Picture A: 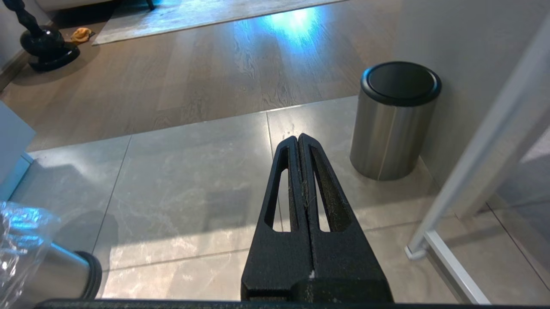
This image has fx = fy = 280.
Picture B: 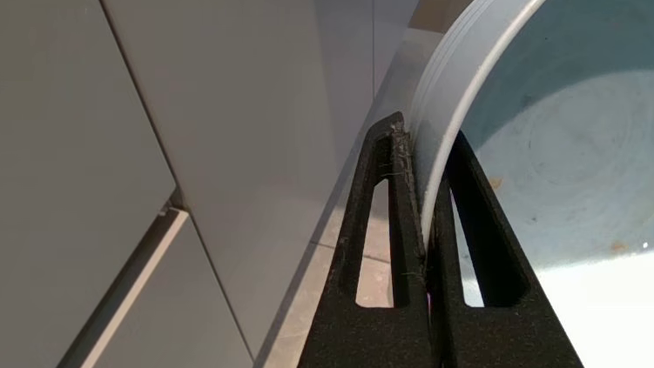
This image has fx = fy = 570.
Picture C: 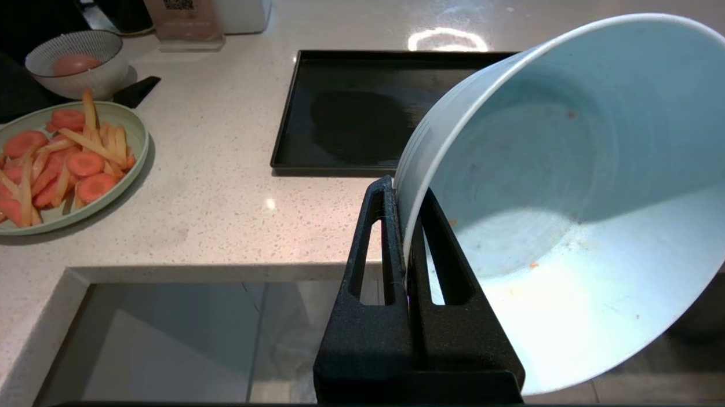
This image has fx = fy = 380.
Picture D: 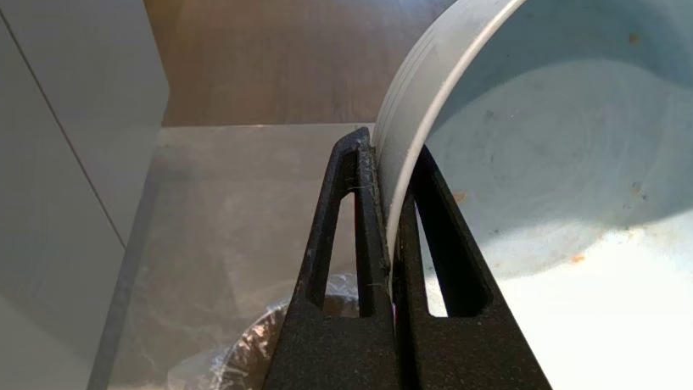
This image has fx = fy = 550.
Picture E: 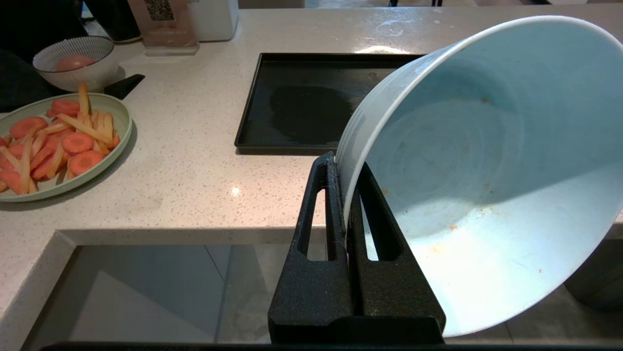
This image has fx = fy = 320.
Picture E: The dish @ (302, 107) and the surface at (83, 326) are forty-one centimetres apart.
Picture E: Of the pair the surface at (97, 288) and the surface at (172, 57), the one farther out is the surface at (172, 57).
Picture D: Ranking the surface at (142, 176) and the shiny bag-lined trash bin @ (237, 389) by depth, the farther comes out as the surface at (142, 176).
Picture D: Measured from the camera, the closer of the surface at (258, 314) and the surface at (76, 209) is the surface at (76, 209).
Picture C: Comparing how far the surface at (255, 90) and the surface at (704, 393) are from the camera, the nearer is the surface at (255, 90).
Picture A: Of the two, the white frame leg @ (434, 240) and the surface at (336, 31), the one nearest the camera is the white frame leg @ (434, 240).
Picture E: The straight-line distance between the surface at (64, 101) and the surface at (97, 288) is twenty-seven centimetres.
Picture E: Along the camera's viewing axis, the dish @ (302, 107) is forty-eight centimetres out.
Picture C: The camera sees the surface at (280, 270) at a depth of thirty-seven centimetres.
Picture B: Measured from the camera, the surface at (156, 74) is thirty-six centimetres away.
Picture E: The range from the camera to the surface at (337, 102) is forty-eight centimetres.
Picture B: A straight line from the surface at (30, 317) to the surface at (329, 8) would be forty-five centimetres long.
